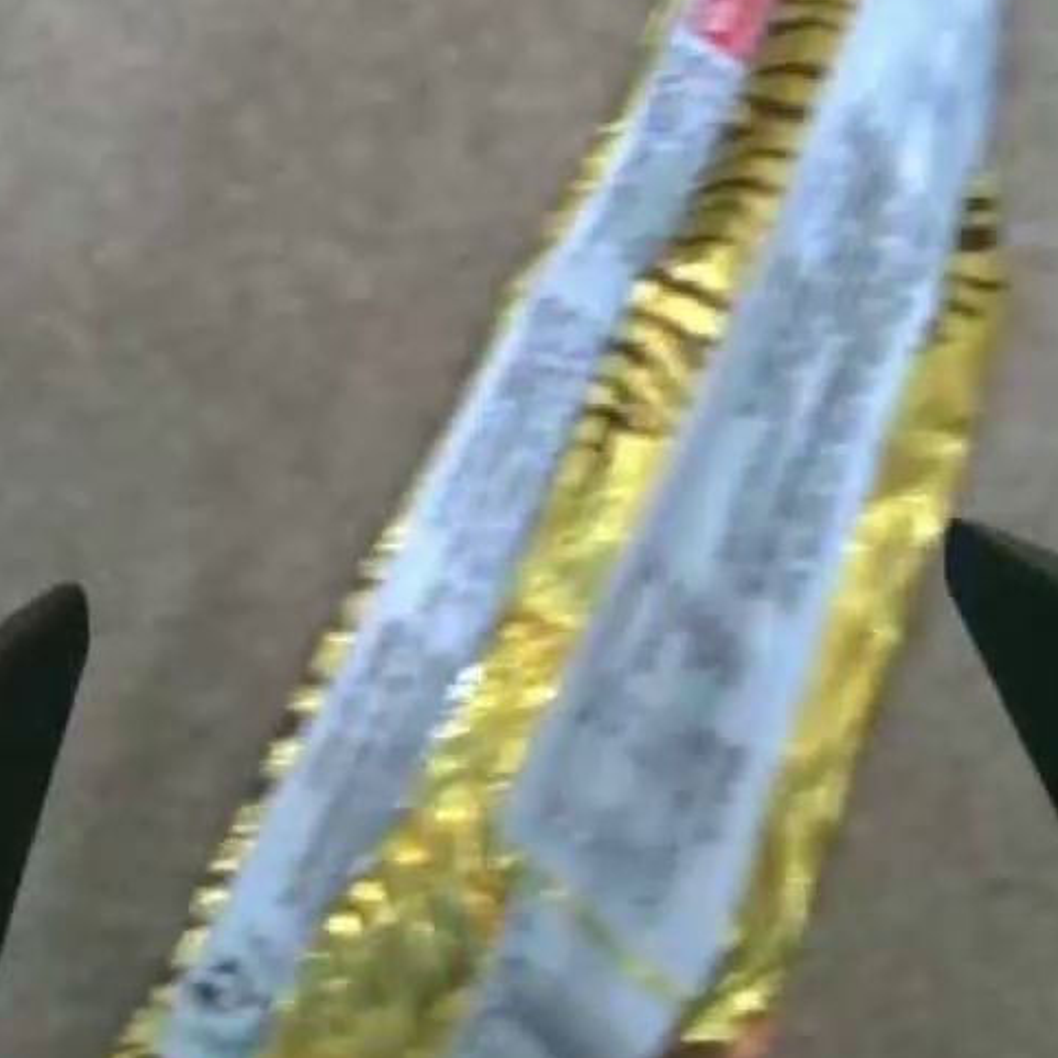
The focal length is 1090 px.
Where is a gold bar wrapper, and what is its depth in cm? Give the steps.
Pixel: (644, 565)
Endpoints: (402, 501), (862, 734)
Span in pixels = sqrt((862 - 402)^2 + (734 - 501)^2) = 516 px
Physical span ≈ 7.1 cm
Distance from the camera = focal length * physical span / span in pixels = 1090 * 7.1 / 516 = 15.0 cm
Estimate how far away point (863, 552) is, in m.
0.159
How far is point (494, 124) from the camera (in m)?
0.177
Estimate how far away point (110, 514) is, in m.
0.156
